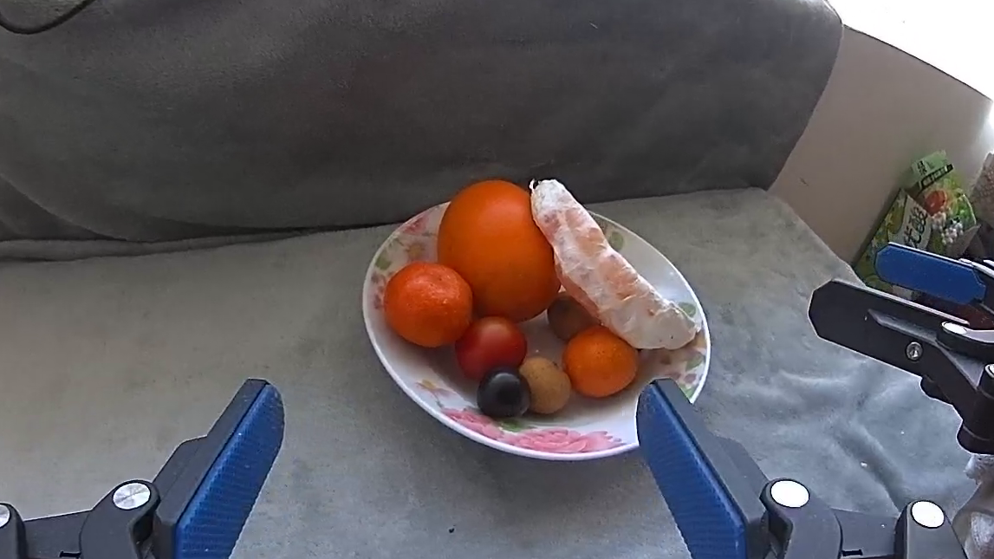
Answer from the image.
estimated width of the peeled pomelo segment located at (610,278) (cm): 3.0
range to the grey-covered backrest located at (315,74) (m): 0.255
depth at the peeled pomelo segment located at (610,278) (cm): 23.0
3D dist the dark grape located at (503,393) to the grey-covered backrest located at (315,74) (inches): 7.0
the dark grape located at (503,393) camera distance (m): 0.219
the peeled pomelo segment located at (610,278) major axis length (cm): 9.8
